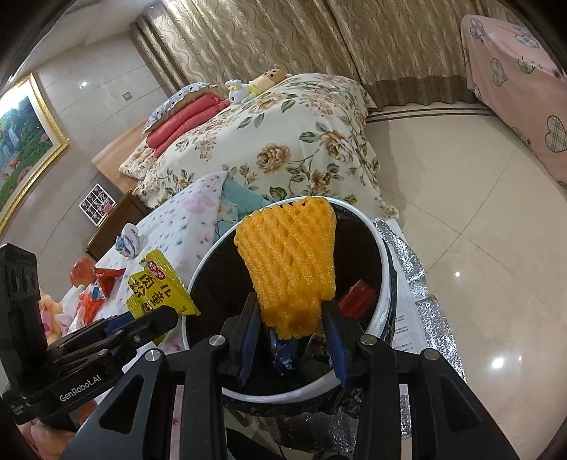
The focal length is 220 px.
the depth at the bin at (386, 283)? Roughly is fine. around 128 mm
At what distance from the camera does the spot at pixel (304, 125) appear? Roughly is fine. around 681 mm
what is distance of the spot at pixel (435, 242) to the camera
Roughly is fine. around 587 mm
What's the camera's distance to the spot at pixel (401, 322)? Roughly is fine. around 316 mm
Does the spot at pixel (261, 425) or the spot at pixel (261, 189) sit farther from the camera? the spot at pixel (261, 189)
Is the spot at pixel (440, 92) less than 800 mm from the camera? no
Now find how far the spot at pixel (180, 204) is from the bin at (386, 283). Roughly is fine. around 346 mm
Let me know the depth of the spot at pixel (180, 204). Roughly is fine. around 346 mm
